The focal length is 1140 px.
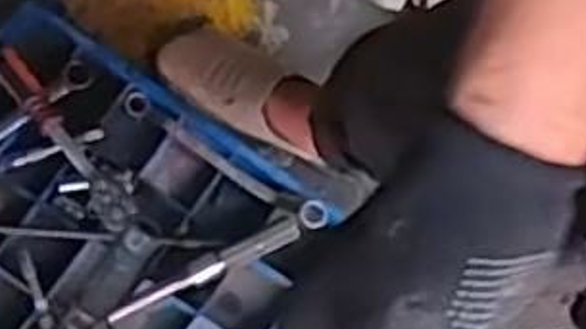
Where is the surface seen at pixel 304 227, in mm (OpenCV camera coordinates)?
(12, 69, 1252)

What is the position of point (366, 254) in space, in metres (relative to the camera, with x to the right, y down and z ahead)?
(0.024, 0.029, 0.374)

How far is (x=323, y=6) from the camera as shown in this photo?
1397 millimetres

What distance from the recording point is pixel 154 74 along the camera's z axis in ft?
4.32

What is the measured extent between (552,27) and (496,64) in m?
0.02

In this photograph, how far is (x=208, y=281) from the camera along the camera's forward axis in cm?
124.5

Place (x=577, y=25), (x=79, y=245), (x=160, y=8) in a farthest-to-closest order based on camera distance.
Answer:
(x=160, y=8) > (x=79, y=245) > (x=577, y=25)

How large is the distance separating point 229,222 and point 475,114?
3.043ft

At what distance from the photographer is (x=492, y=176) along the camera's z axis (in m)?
0.37

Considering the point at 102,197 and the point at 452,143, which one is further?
the point at 102,197

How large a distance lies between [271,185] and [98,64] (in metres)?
0.24

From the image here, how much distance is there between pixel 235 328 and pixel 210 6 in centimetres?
39.7

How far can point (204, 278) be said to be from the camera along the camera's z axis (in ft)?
4.07

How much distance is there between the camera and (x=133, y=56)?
4.463 ft

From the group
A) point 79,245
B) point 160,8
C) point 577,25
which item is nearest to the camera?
point 577,25

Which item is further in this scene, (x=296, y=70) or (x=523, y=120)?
(x=296, y=70)

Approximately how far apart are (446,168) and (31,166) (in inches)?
37.99

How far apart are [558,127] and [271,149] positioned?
93.9 centimetres

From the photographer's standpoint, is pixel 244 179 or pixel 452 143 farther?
pixel 244 179

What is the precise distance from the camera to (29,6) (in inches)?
51.96

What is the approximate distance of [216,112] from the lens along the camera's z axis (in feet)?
4.22

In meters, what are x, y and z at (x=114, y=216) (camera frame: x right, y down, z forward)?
(-0.196, 0.057, 1.248)

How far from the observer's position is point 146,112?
50.65 inches
